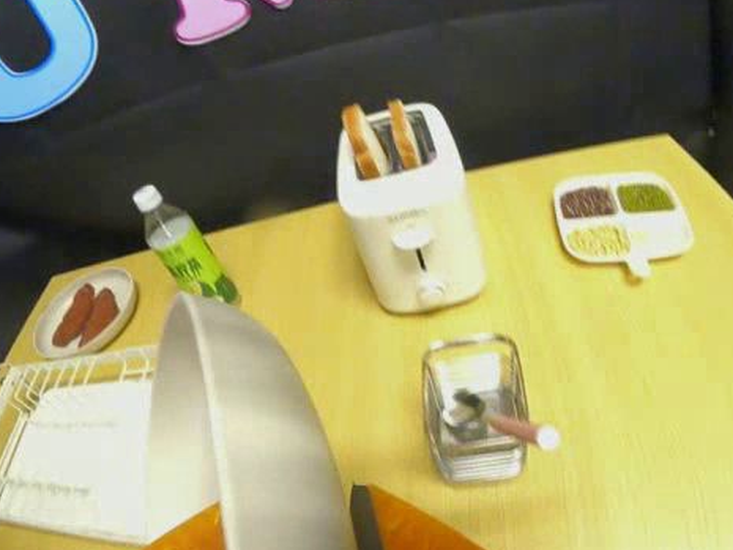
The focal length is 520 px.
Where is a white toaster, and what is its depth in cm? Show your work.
Location: (410, 219)
Opposite edges: (353, 235), (468, 190)
Apparent size = √((468 - 353)² + (235 - 190)²) = 123 px
Real size ≈ 11.6 cm
Distance = focal length × real size / apparent size = 520 × 11.6 / 123 = 49.0 cm
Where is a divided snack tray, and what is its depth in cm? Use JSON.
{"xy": [621, 219], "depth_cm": 49.7}
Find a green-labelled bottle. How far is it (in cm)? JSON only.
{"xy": [172, 235], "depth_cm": 57.0}
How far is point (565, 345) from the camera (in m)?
0.433
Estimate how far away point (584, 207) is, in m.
0.537
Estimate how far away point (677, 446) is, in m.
0.314
